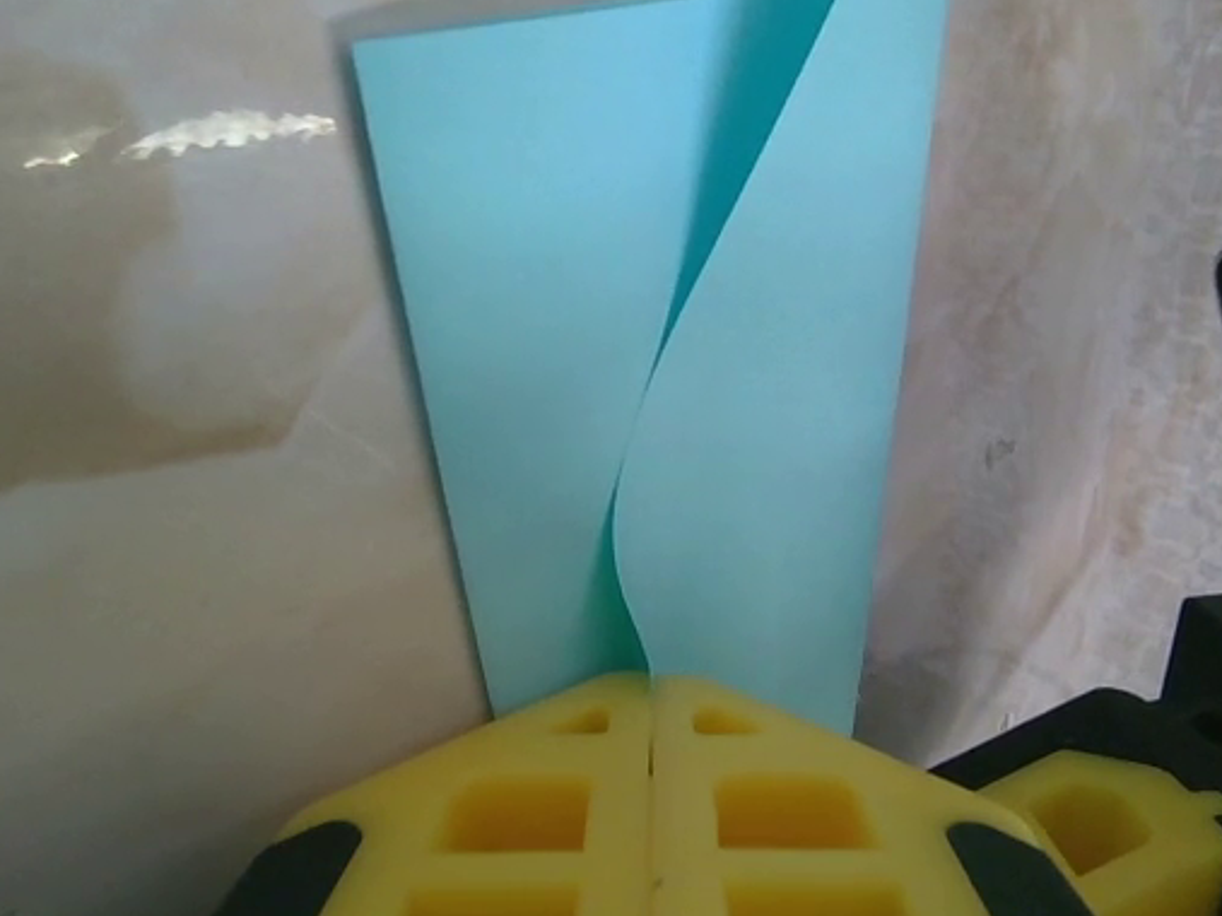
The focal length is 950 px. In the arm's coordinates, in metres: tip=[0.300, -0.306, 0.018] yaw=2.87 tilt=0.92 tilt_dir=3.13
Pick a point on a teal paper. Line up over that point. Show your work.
Teal paper: pixel (615, 271)
Where the gripper would land: (621, 705)
Gap right in the image: about -0.003 m
Gap up in the image: about 0.045 m
Image right, in the arm's axes = (cos(yaw), sin(yaw)) = (cos(2.87), sin(2.87)) = (-0.963, 0.268)
Image up, in the arm's axes = (-sin(yaw), cos(yaw)) = (-0.268, -0.963)
Move = gap right * image right + gap up * image up = -0.003 * (-0.963, 0.268) + 0.045 * (-0.268, -0.963) = (-0.009, -0.044) m
Goal = tip + move = (0.300, -0.306) + (-0.009, -0.044) = (0.291, -0.350) m
Length of the move = sqrt((-0.009)^2 + (-0.044)^2) = 0.045 m
Lined up before moving (within 0.02 m)? 0.045 >= 0.02, so no
